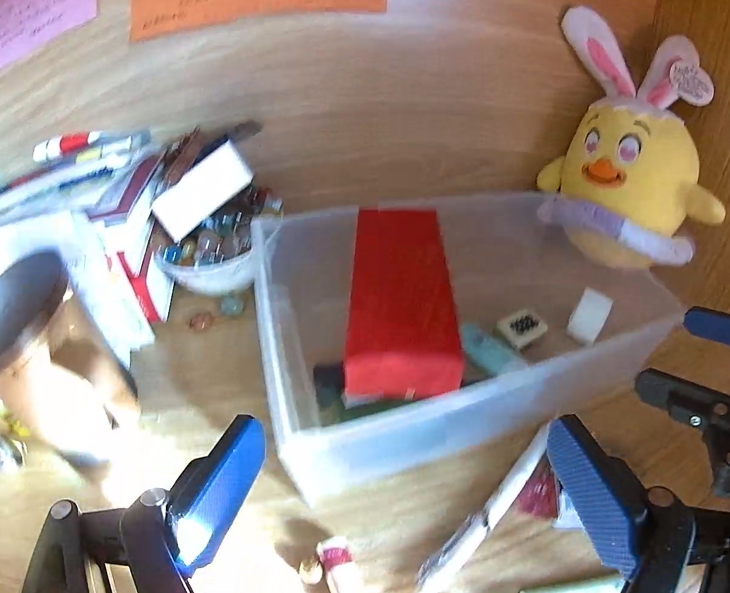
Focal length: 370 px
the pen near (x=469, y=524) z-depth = 6.2 inches
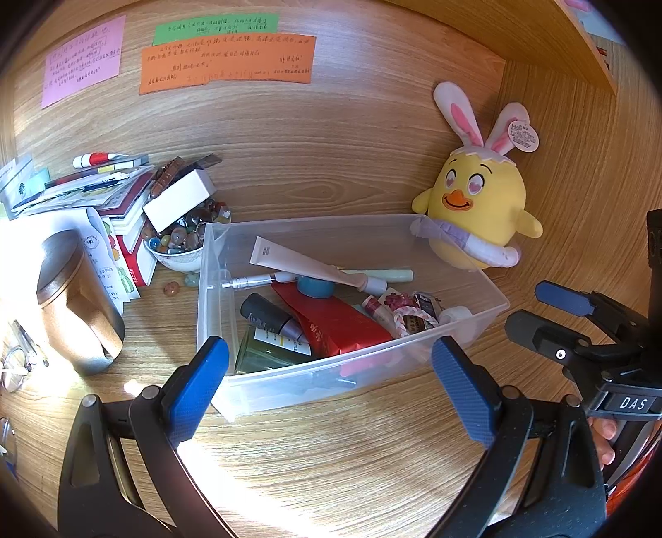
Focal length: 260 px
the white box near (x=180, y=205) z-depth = 8.7 inches
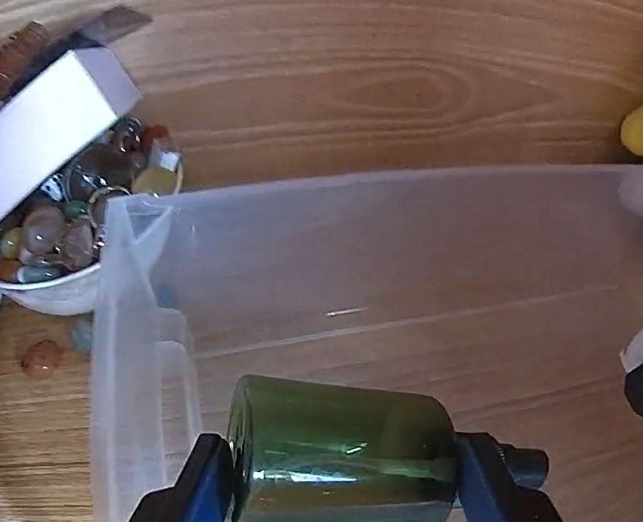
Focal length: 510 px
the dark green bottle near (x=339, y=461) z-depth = 3.9 inches
